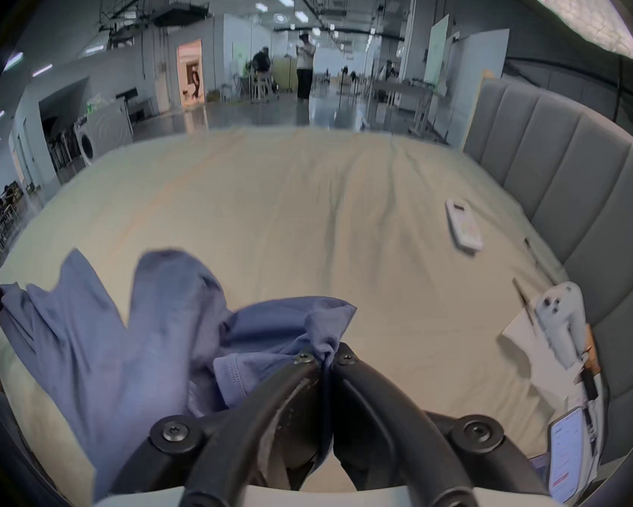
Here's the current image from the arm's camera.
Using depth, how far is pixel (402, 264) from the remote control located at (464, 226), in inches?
roughly 6.5 inches
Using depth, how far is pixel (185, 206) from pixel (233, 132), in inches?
roughly 19.4 inches
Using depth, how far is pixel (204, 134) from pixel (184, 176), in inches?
roughly 16.7 inches
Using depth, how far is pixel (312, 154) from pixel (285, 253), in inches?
roughly 13.4 inches
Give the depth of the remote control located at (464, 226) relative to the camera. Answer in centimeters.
roughly 31.5 centimeters
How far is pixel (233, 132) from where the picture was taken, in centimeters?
roughly 67.7 centimeters
